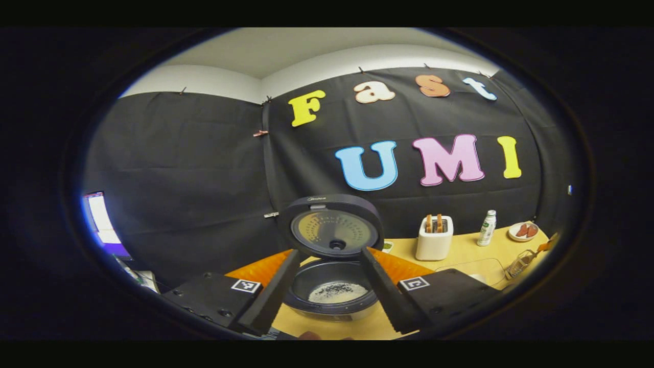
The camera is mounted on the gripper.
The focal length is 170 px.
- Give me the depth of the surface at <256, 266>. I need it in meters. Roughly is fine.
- Roughly 0.10m.
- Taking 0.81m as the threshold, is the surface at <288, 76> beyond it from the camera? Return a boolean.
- True
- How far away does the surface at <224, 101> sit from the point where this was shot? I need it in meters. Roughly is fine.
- Roughly 0.86m.
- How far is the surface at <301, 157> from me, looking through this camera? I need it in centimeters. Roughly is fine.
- Roughly 101cm.
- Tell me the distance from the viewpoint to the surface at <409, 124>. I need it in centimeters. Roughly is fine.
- Roughly 72cm.
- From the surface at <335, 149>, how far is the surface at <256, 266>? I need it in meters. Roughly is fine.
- Roughly 0.87m.
